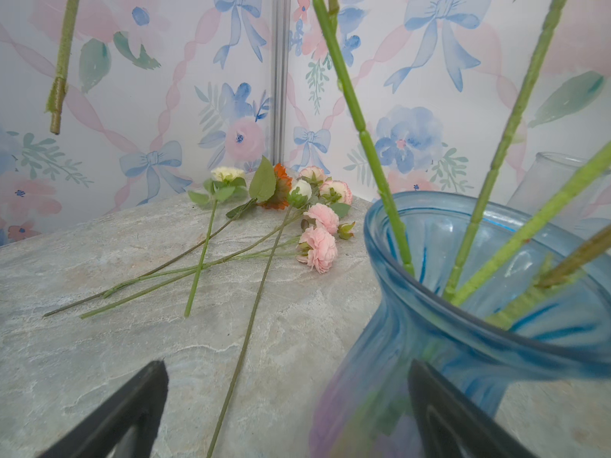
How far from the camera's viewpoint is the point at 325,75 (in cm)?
67.9

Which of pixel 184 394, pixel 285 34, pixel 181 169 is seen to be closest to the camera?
pixel 184 394

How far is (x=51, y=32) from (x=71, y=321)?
0.436 m

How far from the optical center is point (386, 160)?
0.641 metres

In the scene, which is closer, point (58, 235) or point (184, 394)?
point (184, 394)

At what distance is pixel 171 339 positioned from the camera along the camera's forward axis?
300mm

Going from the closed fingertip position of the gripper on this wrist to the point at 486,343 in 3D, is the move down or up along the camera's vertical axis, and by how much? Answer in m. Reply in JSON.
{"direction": "up", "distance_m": 0.018}

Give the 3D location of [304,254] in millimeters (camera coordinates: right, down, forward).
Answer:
(-5, 41, 438)

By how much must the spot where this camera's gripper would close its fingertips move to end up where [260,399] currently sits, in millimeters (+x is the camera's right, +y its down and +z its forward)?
(-39, 112, 166)

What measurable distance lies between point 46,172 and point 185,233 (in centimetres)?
27.8

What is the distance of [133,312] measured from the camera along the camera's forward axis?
0.324 meters

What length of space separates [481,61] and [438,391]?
58.0 centimetres

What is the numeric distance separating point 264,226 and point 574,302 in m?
0.453

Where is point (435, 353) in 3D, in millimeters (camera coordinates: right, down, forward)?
(48, 44, 100)

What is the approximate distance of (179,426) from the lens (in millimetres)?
231

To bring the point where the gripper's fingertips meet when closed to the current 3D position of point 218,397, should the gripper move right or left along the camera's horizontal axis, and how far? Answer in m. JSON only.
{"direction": "left", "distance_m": 0.082}

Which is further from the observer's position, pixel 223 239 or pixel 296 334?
pixel 223 239

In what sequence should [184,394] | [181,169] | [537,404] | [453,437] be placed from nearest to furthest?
[453,437] < [184,394] < [537,404] < [181,169]

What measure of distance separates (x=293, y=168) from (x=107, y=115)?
1.673 feet

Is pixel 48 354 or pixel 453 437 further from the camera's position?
pixel 48 354

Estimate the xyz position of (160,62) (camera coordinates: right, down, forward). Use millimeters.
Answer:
(-308, -331, 523)

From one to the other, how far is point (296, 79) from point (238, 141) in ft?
0.776

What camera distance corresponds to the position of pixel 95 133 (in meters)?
0.483

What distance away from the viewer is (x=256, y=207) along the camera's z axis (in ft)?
1.919

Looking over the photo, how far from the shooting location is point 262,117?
0.783m

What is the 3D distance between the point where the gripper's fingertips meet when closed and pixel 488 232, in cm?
12.9

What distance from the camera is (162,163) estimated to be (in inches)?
23.83
